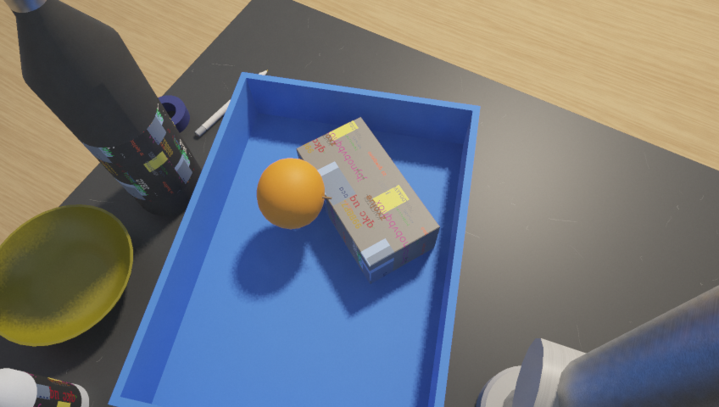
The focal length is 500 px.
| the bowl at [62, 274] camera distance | 58.9 centimetres |
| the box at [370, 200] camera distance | 55.3 centimetres |
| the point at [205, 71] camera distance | 73.0 centimetres |
